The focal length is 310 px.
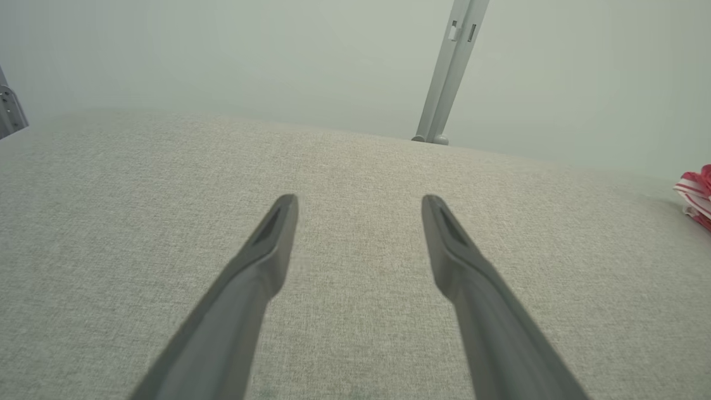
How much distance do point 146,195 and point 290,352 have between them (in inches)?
7.22

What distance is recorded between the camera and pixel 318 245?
0.788 ft

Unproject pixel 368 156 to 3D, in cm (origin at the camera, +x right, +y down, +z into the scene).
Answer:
(1.6, -5.3, 37.0)

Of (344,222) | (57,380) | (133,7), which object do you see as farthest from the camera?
(133,7)

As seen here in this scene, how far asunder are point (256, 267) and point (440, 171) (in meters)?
0.319

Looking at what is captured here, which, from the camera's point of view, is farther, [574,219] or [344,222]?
[574,219]

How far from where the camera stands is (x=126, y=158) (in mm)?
293

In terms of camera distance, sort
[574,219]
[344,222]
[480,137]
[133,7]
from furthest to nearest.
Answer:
[480,137] > [133,7] > [574,219] > [344,222]

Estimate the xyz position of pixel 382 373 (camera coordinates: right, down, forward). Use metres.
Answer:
(0.016, 0.099, 0.178)

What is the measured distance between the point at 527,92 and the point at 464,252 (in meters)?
0.793

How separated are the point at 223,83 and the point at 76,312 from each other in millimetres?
611

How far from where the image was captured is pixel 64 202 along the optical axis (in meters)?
0.237

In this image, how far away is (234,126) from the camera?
389mm

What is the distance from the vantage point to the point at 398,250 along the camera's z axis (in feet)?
0.817

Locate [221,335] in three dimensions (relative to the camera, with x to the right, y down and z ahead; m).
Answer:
(-0.027, 0.027, 0.061)

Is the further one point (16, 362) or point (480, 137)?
point (480, 137)

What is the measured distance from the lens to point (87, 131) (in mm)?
328

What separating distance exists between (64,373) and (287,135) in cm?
30.1

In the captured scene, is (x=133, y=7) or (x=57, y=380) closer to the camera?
(x=57, y=380)

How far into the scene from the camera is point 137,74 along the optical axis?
64.9 cm

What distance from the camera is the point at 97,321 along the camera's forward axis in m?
0.172

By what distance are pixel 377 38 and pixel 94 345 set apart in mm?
657

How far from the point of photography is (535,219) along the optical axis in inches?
12.30
